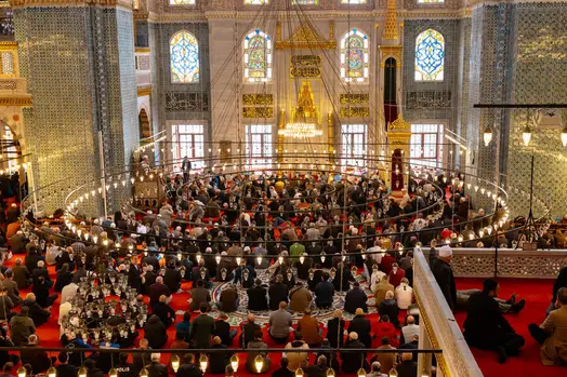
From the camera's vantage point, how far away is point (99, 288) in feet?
27.1

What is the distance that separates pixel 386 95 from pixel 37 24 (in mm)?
8739

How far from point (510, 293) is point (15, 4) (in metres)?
11.5

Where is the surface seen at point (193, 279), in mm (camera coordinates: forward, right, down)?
(9615, -1294, 1303)

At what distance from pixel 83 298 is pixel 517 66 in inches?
358

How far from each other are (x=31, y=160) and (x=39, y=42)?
8.16 feet

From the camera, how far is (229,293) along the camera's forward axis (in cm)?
881

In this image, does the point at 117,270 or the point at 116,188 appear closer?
the point at 117,270

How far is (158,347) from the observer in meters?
7.51

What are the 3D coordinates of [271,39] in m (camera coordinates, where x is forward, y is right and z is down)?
(18.58, -0.35, -4.16)

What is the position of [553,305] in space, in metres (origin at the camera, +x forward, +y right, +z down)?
(5.14, 2.09, 0.91)

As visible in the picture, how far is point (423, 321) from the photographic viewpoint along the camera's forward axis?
5277 millimetres

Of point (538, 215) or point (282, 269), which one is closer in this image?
point (282, 269)

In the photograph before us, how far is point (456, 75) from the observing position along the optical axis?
1826 centimetres

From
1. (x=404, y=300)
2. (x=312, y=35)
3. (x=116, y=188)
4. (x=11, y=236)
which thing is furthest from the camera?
(x=312, y=35)

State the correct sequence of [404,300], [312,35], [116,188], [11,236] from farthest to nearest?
[312,35]
[116,188]
[11,236]
[404,300]

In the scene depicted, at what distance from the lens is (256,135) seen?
19043 millimetres

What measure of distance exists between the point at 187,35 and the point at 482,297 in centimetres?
1557

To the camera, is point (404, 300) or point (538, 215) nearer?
point (404, 300)

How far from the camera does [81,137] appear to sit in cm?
1404

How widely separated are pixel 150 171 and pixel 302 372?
34.0ft

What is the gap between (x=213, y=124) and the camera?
18958mm

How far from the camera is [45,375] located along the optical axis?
6.56 meters
